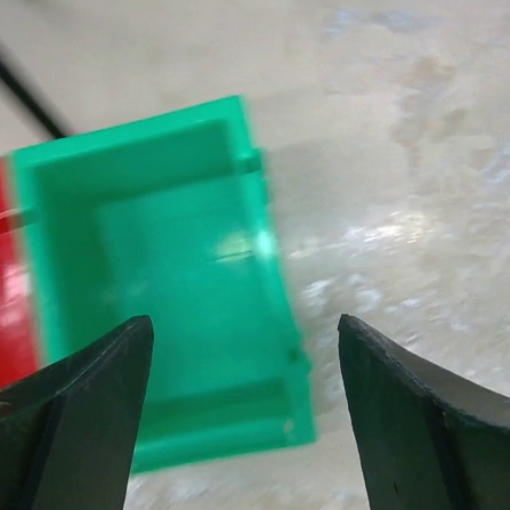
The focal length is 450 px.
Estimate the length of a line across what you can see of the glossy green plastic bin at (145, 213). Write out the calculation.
Physical size: about 17.8 cm
Edge pixels: (124, 126), (200, 460)
Size in pixels = sqrt((200 - 124)^2 + (460 - 126)^2) = 343 px
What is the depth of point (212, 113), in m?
0.211
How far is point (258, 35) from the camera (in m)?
0.291
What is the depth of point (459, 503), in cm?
6.6
